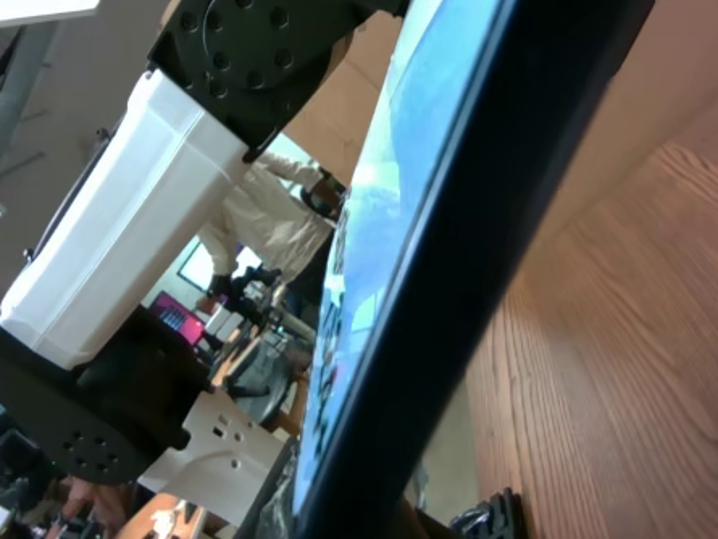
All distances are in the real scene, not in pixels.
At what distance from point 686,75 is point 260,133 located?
2.466ft

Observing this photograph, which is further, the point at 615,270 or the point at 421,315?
the point at 615,270

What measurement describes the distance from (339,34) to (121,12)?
4.107 meters

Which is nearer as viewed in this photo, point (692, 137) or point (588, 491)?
point (588, 491)

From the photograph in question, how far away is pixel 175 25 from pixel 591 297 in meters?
0.619

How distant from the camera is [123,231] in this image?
10.31 inches

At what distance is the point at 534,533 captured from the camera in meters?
0.518

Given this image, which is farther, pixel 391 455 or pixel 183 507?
pixel 183 507

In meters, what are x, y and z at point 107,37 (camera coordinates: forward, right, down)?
(3.629, -1.782, -1.638)

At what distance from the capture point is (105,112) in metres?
3.874

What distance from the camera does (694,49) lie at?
728 mm

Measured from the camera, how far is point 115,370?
1.041 ft

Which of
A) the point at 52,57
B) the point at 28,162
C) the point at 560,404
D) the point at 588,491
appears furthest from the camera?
the point at 28,162

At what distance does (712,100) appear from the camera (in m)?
0.735

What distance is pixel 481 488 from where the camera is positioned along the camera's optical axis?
24.53 inches

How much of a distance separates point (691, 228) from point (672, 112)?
24.8 centimetres

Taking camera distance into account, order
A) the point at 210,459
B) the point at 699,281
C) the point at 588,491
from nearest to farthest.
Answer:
the point at 210,459, the point at 588,491, the point at 699,281

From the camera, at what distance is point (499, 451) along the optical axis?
64.0cm

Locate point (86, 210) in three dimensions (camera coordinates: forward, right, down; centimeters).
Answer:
(26.1, -13.9, -3.0)

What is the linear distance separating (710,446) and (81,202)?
1.632 feet

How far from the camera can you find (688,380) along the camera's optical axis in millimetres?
488

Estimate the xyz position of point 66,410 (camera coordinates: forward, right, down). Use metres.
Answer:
(0.304, -0.174, 0.084)

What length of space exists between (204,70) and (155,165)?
54 mm
